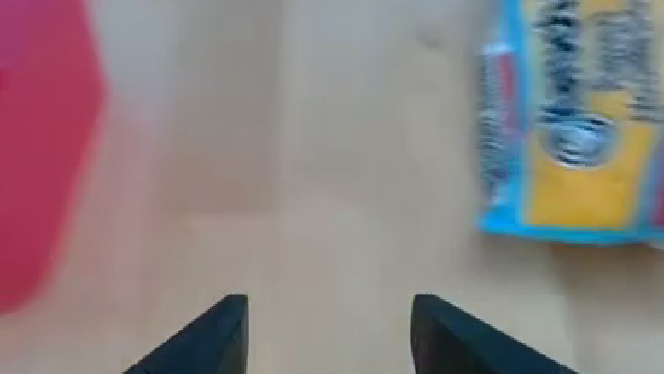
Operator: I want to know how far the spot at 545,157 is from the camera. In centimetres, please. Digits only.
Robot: 19.3
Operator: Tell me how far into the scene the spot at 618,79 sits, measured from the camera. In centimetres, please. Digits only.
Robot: 20.0
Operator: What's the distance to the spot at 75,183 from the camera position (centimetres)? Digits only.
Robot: 20.1
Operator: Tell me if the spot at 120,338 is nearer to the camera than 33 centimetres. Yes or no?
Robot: Yes.
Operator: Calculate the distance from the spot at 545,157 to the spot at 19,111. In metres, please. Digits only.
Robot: 0.171
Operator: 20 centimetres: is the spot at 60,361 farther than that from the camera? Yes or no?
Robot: No.
